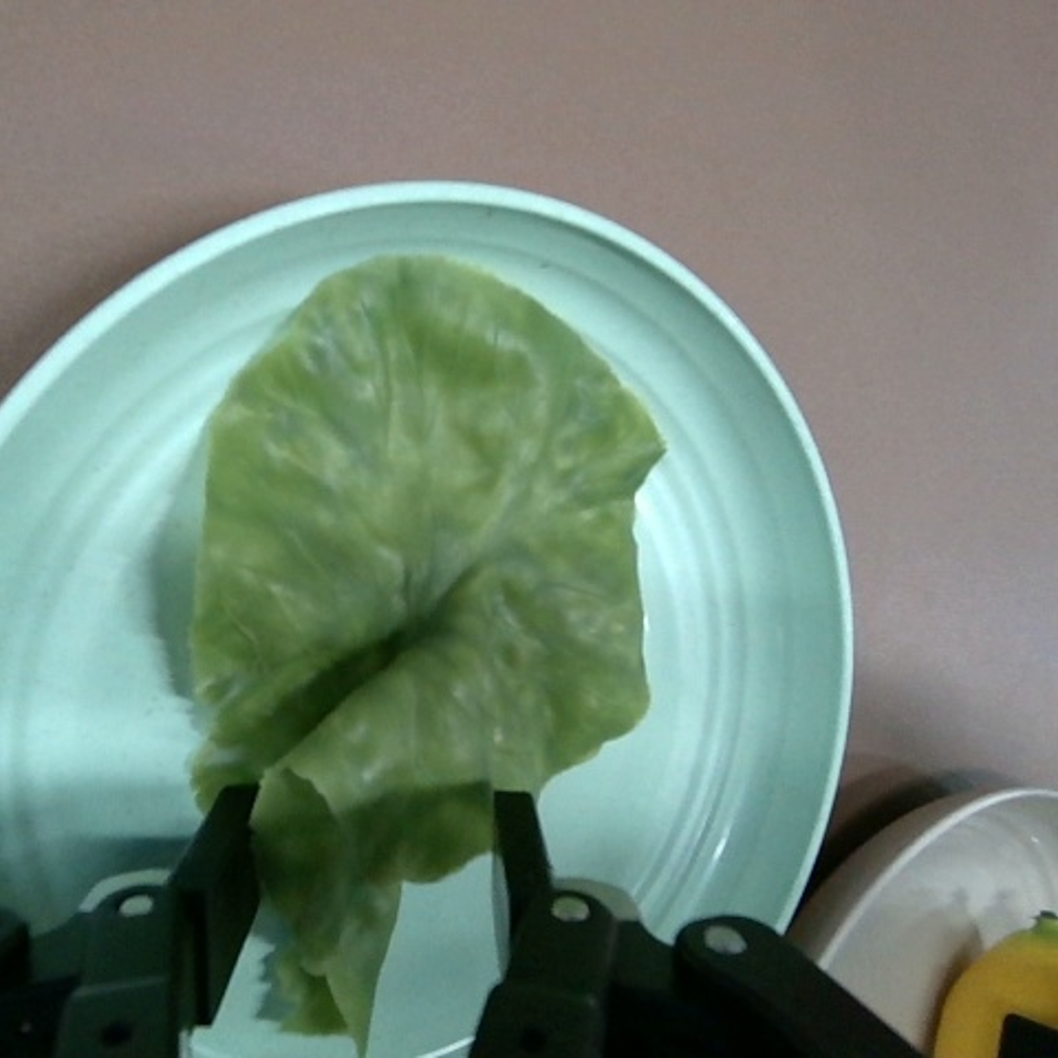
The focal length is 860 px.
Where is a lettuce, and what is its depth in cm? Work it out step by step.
Pixel: (417, 591)
Edges: (189, 642), (645, 670)
Apparent size = sqrt((645 - 189)^2 + (670 - 642)^2) = 457 px
Actual size ≈ 8.6 cm
Distance from the camera = focal length * actual size / apparent size = 860 * 8.6 / 457 = 16.2 cm
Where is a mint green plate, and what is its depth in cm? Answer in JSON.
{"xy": [16, 664], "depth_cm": 12.8}
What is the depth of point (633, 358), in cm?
17.6
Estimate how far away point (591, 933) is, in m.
0.11
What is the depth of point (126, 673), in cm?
14.1
